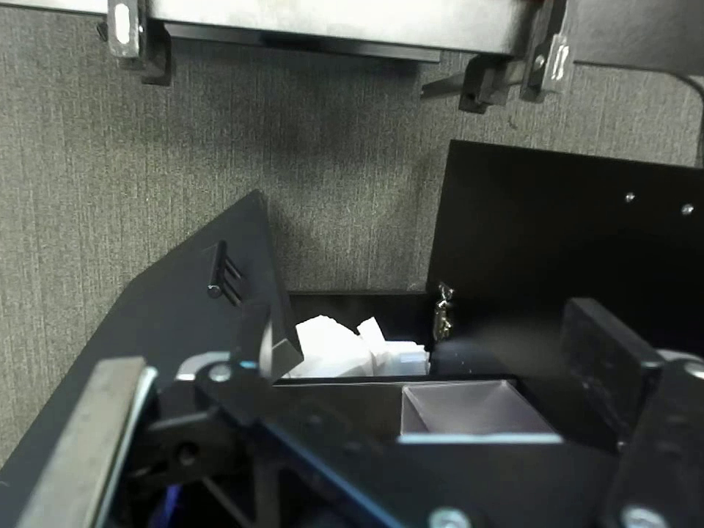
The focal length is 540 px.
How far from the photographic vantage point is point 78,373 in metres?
0.676

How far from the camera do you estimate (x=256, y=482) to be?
0.316 ft

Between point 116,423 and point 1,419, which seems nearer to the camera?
point 116,423

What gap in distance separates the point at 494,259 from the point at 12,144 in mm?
934

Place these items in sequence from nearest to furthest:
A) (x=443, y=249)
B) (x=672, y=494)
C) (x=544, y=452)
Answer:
(x=672, y=494) → (x=544, y=452) → (x=443, y=249)

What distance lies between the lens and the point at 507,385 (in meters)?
0.714

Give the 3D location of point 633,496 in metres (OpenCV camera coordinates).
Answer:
(0.038, 0.031, 0.074)

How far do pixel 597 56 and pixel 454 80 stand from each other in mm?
126

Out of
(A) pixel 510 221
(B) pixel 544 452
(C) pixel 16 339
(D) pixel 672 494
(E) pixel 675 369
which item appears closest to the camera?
(D) pixel 672 494

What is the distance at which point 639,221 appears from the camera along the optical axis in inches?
21.57

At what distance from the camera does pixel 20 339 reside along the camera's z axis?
113.4 cm

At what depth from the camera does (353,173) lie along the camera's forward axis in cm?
111.2

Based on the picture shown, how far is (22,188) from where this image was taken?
105.3 centimetres

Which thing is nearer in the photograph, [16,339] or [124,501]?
[124,501]

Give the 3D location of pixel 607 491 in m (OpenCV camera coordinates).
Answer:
(0.036, 0.032, 0.077)

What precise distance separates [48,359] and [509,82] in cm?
114.3

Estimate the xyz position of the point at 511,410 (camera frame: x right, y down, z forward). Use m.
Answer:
(0.196, 0.181, 0.675)

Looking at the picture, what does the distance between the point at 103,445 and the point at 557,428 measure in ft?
2.060

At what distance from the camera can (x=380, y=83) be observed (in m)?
1.076

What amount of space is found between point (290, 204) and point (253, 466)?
1.039 meters

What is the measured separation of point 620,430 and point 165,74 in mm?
376

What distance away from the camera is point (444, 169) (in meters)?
1.129

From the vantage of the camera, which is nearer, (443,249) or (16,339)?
(443,249)
